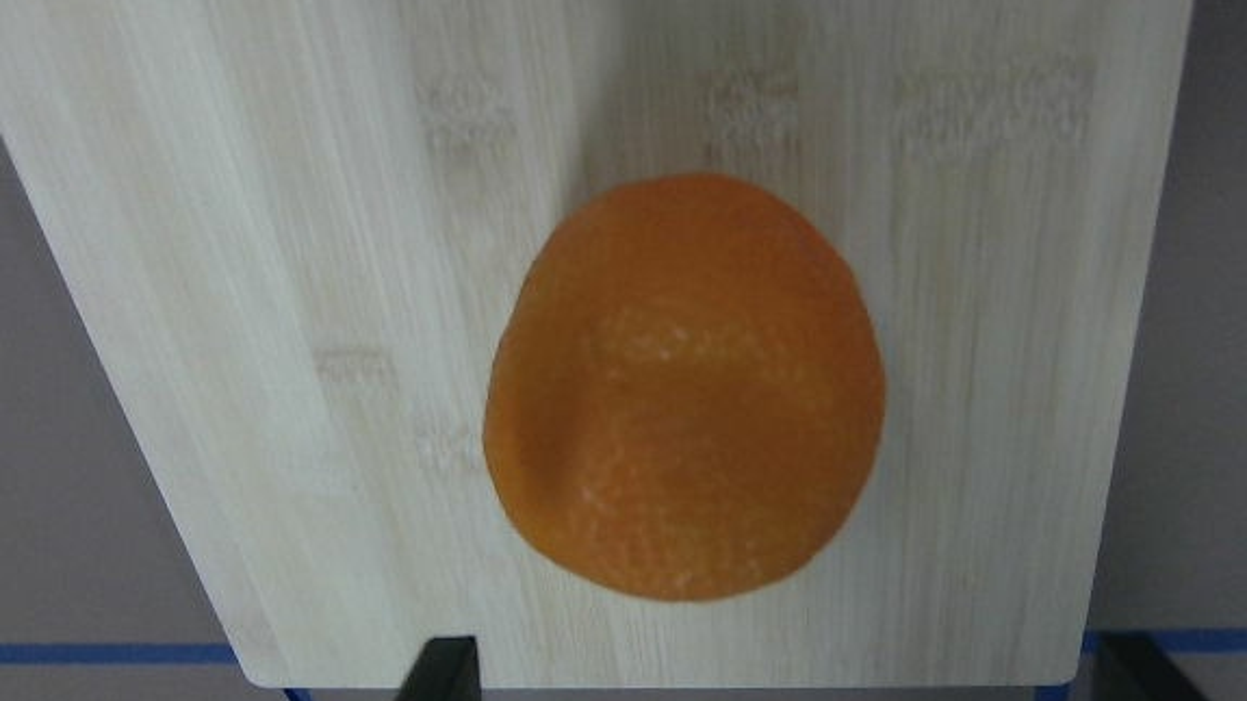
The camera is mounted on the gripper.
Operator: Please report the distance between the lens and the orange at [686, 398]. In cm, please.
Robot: 15.3
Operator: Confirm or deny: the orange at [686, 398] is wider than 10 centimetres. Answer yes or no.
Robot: no
